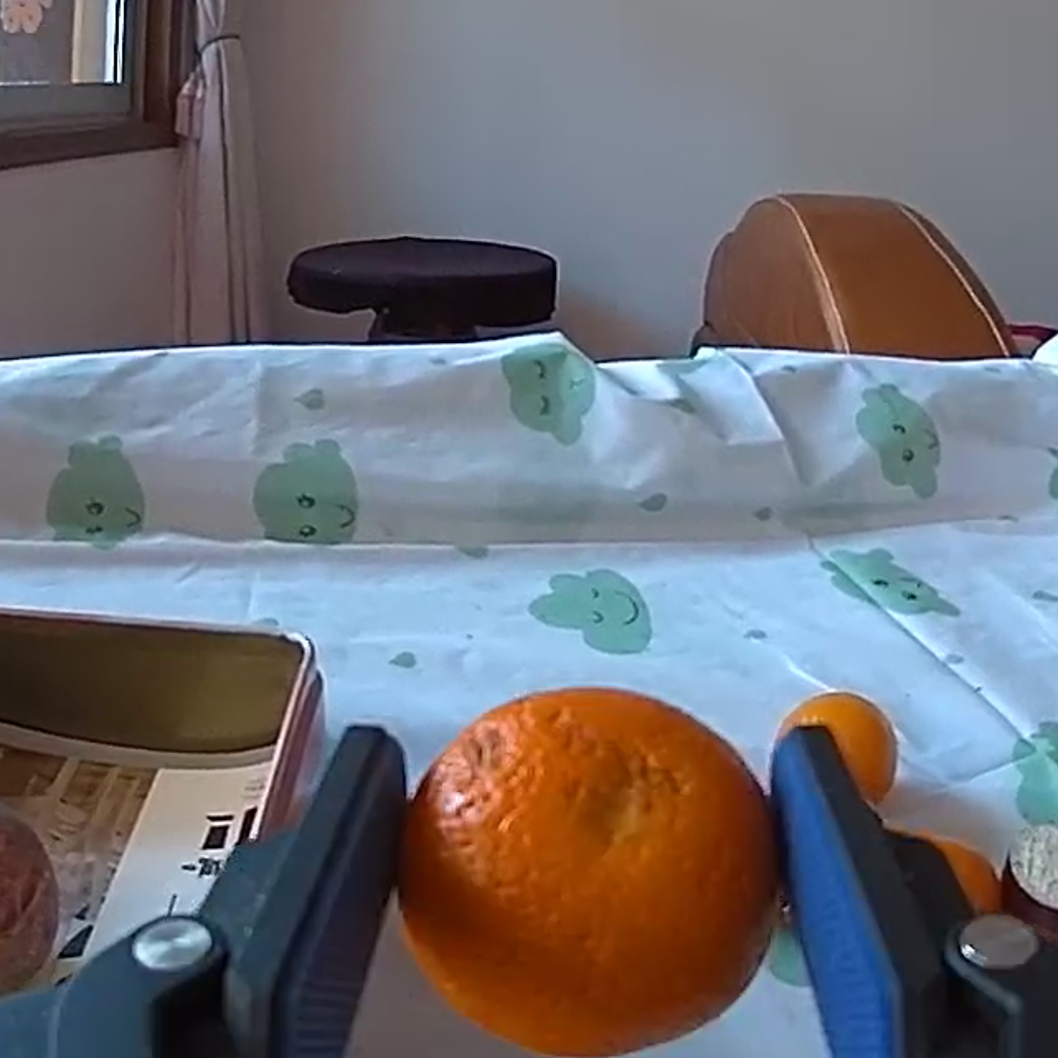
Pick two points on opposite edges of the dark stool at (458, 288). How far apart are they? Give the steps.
True span ~ 57.9 cm
Opposite edges: (288, 288), (555, 288)
Span in pixels = 555 - 288 = 267 px
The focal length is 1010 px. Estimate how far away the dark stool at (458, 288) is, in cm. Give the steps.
Depth = focal length * true span / span in pixels = 1010 * 57.9 / 267 = 219.0 cm
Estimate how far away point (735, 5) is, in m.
2.31
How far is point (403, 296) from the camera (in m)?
2.05
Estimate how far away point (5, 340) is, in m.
1.61
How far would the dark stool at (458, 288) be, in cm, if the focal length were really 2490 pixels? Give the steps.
Depth = focal length * true span / span in pixels = 2490 * 57.9 / 267 = 540.0 cm
